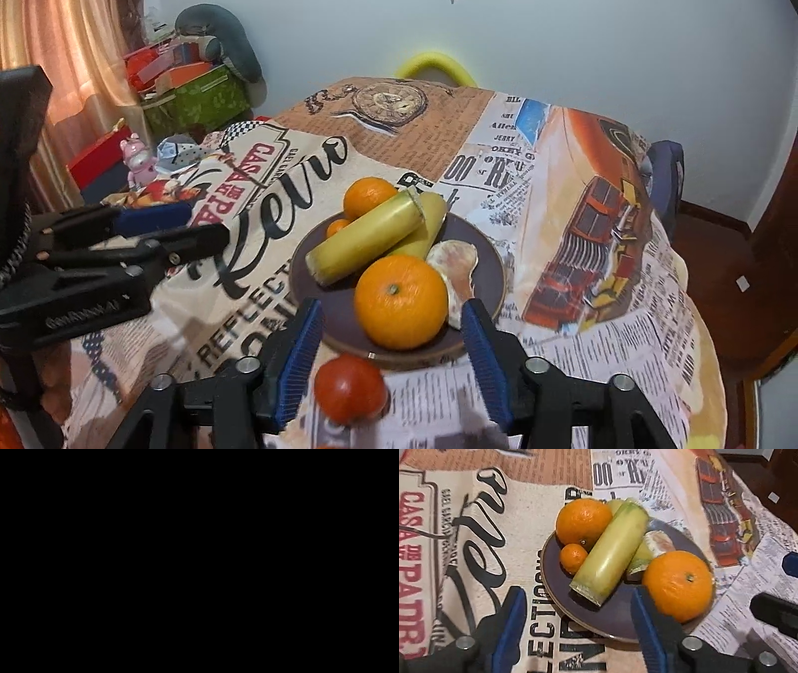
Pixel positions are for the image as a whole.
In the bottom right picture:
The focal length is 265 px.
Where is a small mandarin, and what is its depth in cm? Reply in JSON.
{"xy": [574, 557], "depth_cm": 26.1}
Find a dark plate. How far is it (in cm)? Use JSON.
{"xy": [614, 618], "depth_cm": 23.8}
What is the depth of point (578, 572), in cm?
24.0
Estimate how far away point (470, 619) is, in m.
0.226
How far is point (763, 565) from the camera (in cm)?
30.2
